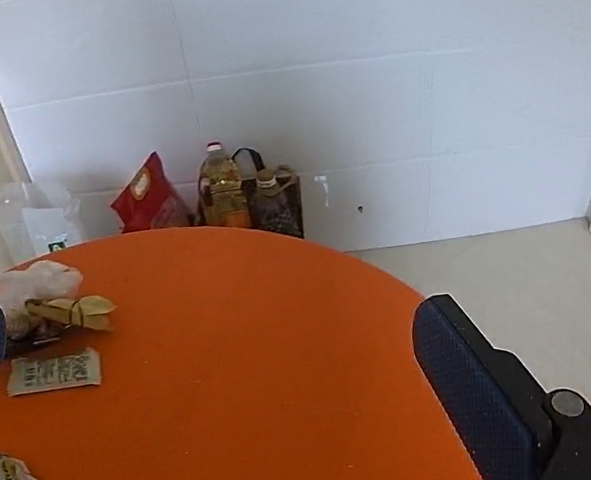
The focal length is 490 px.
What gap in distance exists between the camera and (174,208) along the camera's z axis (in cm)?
131.2

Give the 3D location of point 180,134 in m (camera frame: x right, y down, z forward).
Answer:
(-0.294, -0.269, 1.224)

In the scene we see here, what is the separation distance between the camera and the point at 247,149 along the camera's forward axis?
1.258 meters

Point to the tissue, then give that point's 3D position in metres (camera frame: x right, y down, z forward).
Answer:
[42,279], at (-0.221, 0.041, 0.398)

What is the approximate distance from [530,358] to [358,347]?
97.1cm

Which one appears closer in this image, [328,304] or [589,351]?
[328,304]

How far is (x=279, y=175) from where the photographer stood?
4.165 ft

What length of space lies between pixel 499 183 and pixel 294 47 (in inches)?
28.89

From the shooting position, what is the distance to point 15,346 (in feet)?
1.198

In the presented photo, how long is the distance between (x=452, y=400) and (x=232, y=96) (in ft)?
3.761

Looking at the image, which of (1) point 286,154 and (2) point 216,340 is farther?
(1) point 286,154

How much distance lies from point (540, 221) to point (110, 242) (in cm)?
140.6

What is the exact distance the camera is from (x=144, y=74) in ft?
3.645

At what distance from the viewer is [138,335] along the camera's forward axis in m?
0.398

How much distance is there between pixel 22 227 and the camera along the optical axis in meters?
1.055

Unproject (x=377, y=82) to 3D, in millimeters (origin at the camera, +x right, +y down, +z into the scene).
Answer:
(208, -376, 1157)

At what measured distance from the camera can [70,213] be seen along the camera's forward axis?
964mm

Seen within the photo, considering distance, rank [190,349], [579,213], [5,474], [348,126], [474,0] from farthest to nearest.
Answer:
[579,213] → [348,126] → [474,0] → [190,349] → [5,474]
